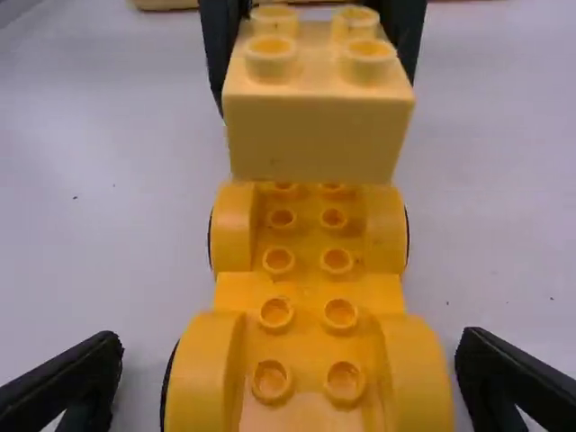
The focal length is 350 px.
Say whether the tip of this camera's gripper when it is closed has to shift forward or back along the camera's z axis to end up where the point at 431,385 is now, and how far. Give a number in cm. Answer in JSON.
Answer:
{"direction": "back", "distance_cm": 2.9}

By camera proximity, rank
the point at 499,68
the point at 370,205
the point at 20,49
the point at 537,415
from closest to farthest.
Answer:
the point at 537,415 < the point at 370,205 < the point at 499,68 < the point at 20,49

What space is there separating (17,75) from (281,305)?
282 millimetres

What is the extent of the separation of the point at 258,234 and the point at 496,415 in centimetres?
7.5

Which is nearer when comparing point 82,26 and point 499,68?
point 499,68

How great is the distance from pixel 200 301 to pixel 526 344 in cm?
10.2

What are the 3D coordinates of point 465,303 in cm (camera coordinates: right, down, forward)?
(5.8, 2.7, 11.4)

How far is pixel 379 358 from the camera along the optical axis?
7.7 cm

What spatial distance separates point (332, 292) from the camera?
3.69 inches

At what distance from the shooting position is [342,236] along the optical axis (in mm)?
107

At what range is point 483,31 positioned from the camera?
27.4cm

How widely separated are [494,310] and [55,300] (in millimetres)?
147

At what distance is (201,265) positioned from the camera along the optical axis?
0.13m

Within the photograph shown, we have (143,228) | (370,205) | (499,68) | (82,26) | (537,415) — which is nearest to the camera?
(537,415)

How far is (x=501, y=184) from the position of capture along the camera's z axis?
0.15 metres

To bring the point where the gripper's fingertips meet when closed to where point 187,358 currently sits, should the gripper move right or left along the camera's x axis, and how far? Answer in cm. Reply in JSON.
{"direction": "left", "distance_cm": 2.2}

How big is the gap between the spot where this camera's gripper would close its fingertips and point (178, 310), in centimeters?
4.3

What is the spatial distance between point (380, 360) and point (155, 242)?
0.10m

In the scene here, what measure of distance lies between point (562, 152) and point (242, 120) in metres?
0.17

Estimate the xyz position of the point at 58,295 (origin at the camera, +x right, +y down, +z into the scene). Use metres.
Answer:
(-0.080, 0.026, 0.122)

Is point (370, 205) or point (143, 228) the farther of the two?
point (143, 228)

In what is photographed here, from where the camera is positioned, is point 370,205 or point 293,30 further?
point 370,205

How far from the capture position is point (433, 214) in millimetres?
142

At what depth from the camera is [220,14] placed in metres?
0.07

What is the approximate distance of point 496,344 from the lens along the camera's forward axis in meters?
0.08

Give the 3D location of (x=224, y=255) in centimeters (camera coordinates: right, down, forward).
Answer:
(-1.8, 1.0, 9.9)

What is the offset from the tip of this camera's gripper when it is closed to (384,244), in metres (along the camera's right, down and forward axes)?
(0.026, -0.028, 0.002)
